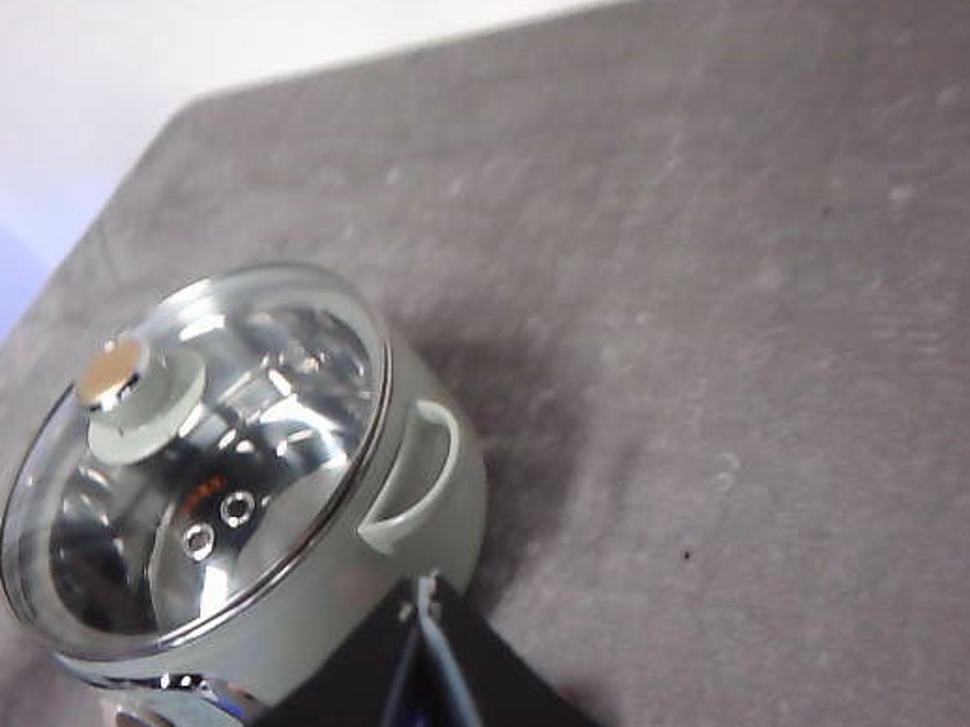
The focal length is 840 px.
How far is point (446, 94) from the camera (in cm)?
79.0
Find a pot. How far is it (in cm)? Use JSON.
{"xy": [255, 458], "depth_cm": 54.2}
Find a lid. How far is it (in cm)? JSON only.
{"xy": [206, 443], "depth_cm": 52.1}
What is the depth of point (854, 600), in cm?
37.7
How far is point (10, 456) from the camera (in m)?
0.778
